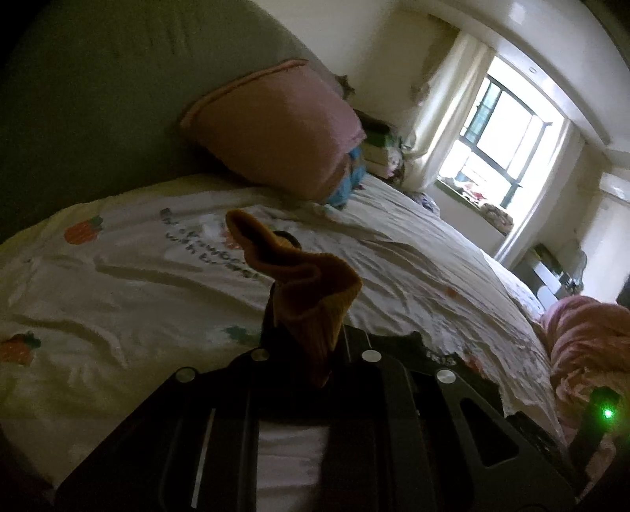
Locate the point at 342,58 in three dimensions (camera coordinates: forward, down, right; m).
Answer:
(1.486, -1.546, 0.220)

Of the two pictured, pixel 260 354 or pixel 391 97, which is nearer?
pixel 260 354

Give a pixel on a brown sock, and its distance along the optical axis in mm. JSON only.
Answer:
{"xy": [299, 283], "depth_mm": 93}

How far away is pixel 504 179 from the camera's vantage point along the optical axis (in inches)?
106.18

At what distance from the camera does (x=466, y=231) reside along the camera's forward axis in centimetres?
258.7

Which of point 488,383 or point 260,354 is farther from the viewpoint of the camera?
point 488,383

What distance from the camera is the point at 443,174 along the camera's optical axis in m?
2.620

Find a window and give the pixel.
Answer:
[499,137]

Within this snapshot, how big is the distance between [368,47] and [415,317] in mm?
2521

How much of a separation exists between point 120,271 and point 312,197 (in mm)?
479

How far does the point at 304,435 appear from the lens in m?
0.207

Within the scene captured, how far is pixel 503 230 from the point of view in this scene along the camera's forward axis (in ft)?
7.795

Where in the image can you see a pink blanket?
(591, 347)

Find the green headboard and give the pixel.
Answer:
(98, 98)

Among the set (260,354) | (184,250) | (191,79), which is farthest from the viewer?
(191,79)

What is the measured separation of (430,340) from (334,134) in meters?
0.583

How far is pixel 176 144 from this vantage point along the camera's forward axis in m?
0.476

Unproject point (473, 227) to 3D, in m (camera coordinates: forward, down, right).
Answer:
(2.544, -0.292, 1.961)

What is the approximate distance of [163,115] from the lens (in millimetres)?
400

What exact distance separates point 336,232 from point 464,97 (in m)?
2.550

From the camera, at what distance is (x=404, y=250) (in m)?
0.692
